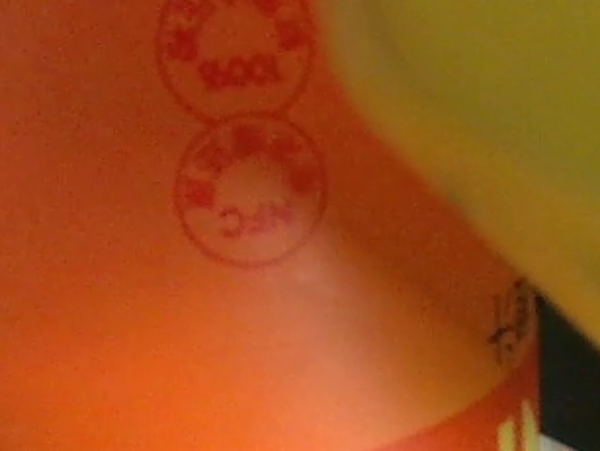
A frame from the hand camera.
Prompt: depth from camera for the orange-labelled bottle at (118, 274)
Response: 1.9 inches

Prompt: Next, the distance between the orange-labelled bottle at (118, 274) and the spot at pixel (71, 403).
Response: 0.4 inches

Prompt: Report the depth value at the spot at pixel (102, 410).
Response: 2.0 inches

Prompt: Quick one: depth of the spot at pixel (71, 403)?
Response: 2.0 inches

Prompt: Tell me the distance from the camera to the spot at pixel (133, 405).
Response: 2.0 inches

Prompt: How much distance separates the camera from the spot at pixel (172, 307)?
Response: 1.9 inches

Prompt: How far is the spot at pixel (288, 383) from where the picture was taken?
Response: 2.1 inches

